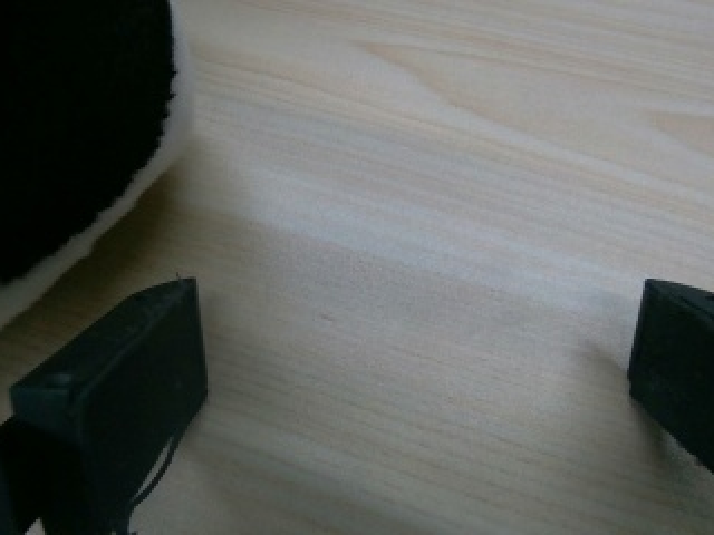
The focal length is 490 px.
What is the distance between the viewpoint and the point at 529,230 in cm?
11.5

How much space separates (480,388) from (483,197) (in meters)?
0.048

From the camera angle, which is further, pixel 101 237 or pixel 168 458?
pixel 101 237

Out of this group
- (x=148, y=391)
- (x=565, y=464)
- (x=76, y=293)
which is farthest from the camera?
(x=76, y=293)

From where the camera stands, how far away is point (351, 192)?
0.122m

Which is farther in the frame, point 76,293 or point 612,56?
point 612,56

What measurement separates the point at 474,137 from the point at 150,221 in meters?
0.086

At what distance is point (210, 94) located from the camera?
0.140 metres

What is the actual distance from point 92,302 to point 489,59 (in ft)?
0.412

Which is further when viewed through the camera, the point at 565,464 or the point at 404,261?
the point at 404,261

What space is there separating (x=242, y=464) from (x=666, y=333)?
0.079 meters

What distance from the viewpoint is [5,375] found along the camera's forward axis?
4.08 inches

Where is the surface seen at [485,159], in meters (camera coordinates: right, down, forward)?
(0.034, -0.028, 0.125)

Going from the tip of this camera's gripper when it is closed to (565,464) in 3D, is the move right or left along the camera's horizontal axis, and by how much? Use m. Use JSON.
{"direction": "right", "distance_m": 0.027}

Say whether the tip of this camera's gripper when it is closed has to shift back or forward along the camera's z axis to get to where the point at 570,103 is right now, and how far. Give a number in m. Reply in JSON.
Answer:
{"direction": "forward", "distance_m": 0.021}

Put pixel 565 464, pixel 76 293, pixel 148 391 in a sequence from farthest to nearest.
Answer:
1. pixel 76 293
2. pixel 565 464
3. pixel 148 391

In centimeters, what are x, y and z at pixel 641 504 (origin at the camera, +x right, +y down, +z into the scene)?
(5.2, 4.4, 8.7)

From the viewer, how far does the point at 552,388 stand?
0.097 meters

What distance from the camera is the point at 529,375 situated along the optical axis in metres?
0.099

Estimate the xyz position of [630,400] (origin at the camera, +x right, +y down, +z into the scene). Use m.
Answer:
(0.055, 0.027, 0.096)

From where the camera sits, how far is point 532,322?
0.104 meters

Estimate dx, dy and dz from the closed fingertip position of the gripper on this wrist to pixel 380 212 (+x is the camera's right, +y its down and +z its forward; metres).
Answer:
(-0.007, -0.020, 0.007)

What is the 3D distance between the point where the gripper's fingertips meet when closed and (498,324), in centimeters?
2.0

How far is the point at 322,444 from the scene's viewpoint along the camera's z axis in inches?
3.72

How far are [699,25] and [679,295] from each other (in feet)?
0.398

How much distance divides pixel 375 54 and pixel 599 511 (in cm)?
13.0

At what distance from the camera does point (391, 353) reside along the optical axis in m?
0.103
